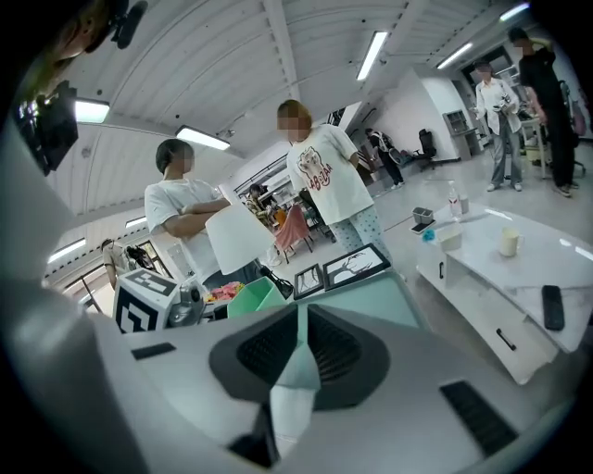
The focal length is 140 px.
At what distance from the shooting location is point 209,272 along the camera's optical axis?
548 millimetres

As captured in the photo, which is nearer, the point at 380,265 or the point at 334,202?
the point at 380,265

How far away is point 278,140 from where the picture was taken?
332.7cm

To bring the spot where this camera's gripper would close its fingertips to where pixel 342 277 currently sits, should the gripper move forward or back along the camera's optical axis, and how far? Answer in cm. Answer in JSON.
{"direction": "forward", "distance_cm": 30.1}

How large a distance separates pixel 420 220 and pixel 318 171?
71.3cm

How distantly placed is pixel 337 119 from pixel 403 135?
2.409m

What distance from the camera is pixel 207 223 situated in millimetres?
375

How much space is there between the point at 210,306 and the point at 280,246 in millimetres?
2219

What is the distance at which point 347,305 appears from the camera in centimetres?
31.0

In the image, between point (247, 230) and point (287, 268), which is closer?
point (247, 230)

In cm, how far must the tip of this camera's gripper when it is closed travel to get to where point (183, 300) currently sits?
13.3

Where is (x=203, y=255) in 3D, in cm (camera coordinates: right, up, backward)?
(-42.9, -8.9, -55.0)

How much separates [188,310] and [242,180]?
14.857 feet

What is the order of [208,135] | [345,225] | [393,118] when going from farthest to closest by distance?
[393,118], [208,135], [345,225]

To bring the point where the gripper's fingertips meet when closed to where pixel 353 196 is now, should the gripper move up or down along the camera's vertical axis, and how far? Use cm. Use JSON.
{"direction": "up", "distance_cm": 29.2}

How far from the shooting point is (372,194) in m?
3.472

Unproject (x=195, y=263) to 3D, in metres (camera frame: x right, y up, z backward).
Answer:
(-0.466, -0.123, -0.539)

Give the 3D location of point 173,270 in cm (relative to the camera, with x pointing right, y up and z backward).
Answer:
(-374.1, -103.4, -326.8)

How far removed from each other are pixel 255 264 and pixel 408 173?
15.522 ft

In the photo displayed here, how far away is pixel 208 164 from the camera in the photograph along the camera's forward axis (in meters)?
2.739

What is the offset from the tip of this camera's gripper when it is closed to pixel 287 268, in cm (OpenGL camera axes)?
(-20.1, -49.7, -225.3)

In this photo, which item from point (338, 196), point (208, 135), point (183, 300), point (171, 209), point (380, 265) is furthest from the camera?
point (208, 135)

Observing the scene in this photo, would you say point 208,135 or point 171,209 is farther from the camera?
point 208,135

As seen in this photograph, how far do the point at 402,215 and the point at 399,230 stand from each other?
1.542ft

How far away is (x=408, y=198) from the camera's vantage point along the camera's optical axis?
2207 mm

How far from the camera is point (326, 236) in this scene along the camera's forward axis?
266.8 centimetres

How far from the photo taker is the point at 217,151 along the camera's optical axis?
8.266ft
